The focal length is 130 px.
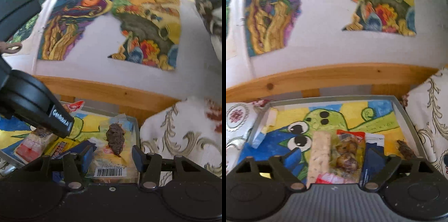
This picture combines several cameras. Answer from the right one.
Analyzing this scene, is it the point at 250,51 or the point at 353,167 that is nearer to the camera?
the point at 353,167

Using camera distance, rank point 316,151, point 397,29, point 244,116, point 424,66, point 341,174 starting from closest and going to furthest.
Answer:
point 341,174 → point 316,151 → point 244,116 → point 397,29 → point 424,66

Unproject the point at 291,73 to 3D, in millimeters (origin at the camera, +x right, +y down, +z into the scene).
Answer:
(-114, -95, 295)

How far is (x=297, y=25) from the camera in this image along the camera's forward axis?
28.2 cm

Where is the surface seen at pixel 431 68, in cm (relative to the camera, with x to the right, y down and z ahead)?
(29.7, -14.0, 29.9)

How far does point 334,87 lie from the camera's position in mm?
324

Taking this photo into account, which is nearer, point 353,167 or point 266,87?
point 353,167

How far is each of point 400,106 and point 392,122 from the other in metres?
0.046

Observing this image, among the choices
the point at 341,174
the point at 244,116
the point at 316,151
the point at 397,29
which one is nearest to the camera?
the point at 341,174

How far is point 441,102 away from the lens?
0.212 m

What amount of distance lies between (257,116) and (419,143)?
14.89 inches

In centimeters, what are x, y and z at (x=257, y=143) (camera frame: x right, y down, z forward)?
(-18.0, 7.2, 24.0)

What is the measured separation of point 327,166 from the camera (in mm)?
187

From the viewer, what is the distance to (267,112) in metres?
0.313

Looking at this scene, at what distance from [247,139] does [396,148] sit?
12.73 inches

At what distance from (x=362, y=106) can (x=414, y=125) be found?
14.2cm

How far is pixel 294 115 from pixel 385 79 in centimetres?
26.1

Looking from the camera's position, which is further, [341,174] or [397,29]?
[397,29]

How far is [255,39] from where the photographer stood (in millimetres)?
279

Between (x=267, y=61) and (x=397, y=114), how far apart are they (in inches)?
15.92

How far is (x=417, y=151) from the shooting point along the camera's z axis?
20.3 centimetres

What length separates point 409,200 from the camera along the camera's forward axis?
0.131 ft

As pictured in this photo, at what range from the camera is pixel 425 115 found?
226 millimetres
